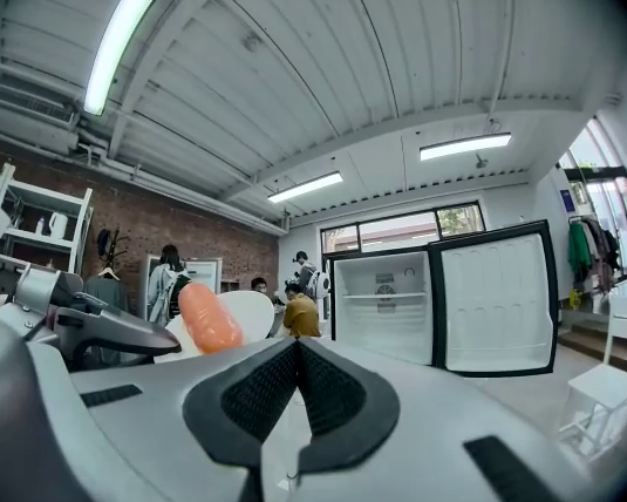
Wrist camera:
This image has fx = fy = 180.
how far between the fridge located at (384, 304) and pixel (339, 108)
188 cm
Who's farther from the camera here, the fridge located at (384, 304) or pixel (288, 324)?
pixel (288, 324)
Tell me the distance between pixel (223, 191) and pixel (387, 258).
318 cm
Measure pixel (134, 286) to pixel (271, 252), straight line.
293 cm
What's the z-distance of pixel (134, 286) from the camera?
164 cm
What's the depth of pixel (264, 169) in this frame?
245 cm
please estimate depth for pixel (339, 108)
155 cm
